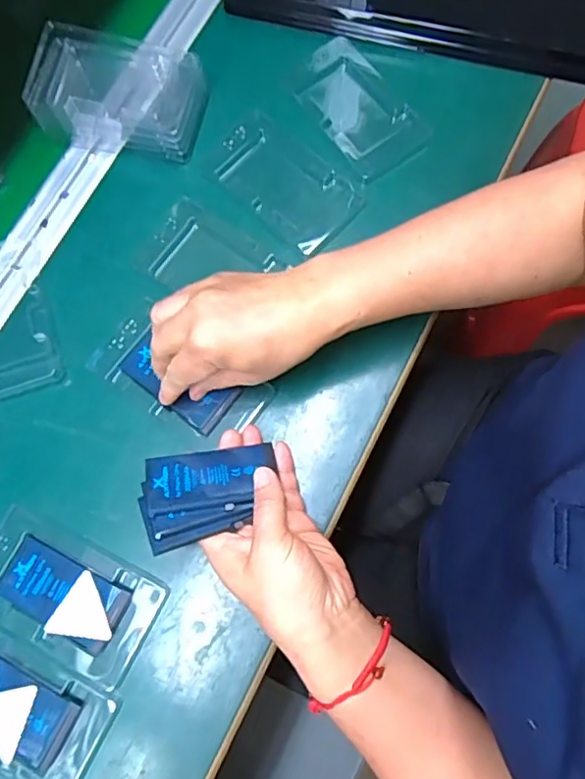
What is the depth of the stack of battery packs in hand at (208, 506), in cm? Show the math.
Edge pixels: (138, 500), (276, 470)
Real size ≈ 9.3 cm
Size in the image = √((276 - 138)² + (500 - 470)²) = 141 px
Focal length ≈ 560 px
Depth = focal length × real size / size in the image = 560 × 9.3 / 141 = 36.9 cm
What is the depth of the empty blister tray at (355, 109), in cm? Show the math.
Edge pixels: (315, 51), (401, 163)
Real size ≈ 12.0 cm
Size in the image = √((401 - 315)² + (163 - 51)²) = 141 px
Depth = focal length × real size / size in the image = 560 × 12.0 / 141 = 47.7 cm
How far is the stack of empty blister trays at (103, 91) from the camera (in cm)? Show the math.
Edge pixels: (27, 75), (202, 118)
Real size ≈ 14.9 cm
Size in the image = √((202 - 27)² + (118 - 75)²) = 180 px
Depth = focal length × real size / size in the image = 560 × 14.9 / 180 = 46.4 cm
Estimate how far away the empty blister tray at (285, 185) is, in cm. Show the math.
Edge pixels: (228, 132), (339, 232)
Real size ≈ 12.3 cm
Size in the image = √((339 - 228)² + (232 - 132)²) = 149 px
Depth = focal length × real size / size in the image = 560 × 12.3 / 149 = 46.2 cm
